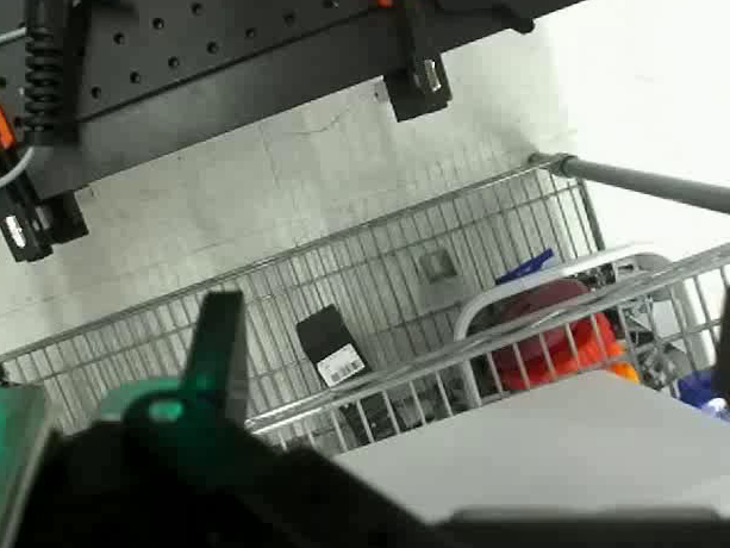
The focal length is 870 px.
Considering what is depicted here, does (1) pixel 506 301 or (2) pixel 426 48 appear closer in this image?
(2) pixel 426 48

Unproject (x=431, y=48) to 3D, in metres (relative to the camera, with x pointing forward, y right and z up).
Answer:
(0.552, 0.042, 0.144)

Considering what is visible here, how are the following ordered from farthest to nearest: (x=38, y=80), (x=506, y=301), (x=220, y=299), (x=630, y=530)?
1. (x=506, y=301)
2. (x=38, y=80)
3. (x=220, y=299)
4. (x=630, y=530)

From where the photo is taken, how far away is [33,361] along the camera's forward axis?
133.0 cm

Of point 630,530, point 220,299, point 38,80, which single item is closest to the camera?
point 630,530

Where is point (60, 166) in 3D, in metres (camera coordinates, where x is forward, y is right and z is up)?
(0.558, -0.198, 0.070)

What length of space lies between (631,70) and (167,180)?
0.741 metres

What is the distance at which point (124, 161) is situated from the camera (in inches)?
22.16

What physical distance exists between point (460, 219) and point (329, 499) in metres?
1.284

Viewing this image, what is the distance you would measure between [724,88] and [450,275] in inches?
20.50

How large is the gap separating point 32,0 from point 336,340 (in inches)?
30.92

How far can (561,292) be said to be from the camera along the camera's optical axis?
117.8 cm

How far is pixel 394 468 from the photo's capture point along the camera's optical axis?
60.5 centimetres

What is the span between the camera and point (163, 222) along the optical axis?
134.7cm

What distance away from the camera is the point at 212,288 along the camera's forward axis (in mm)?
1343

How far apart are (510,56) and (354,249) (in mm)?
384

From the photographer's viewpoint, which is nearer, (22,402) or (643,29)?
(22,402)

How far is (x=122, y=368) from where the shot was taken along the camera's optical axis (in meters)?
1.342

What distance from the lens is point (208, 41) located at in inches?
21.67

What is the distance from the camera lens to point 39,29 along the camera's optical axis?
1.664ft

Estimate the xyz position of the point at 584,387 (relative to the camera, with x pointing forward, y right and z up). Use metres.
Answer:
(0.642, 0.158, -0.082)

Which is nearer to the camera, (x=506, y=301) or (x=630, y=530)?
(x=630, y=530)

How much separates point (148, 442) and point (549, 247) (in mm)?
1306
